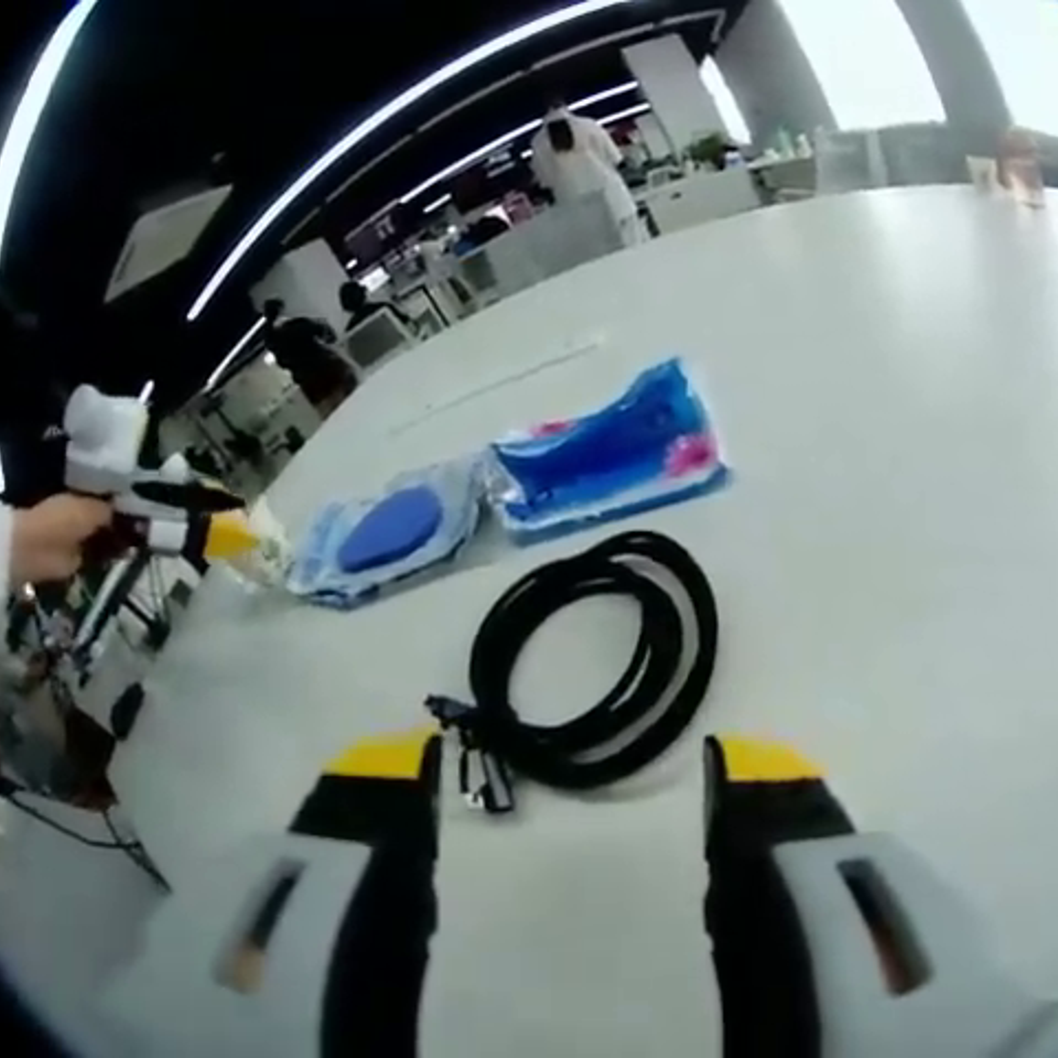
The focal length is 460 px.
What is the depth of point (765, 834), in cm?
6.3
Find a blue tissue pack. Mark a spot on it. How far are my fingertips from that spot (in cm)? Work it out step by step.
Where the fingertips would meet: at (605, 724), depth ≈ 12.8 cm
Blue tissue pack: at (622, 461), depth ≈ 26.5 cm
Ahead = object depth − fingertip depth = 26.5 − 12.8 = 13.7 cm
Right of the fingertips ≈ 2.1 cm
Down from the fingertips ≈ -9.9 cm
Total distance = √(ahead² + right² + down²) = √(13.7² + 2.1² + (-9.9)²) = 17.0 cm
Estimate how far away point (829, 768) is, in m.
0.112
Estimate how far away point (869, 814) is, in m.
0.095
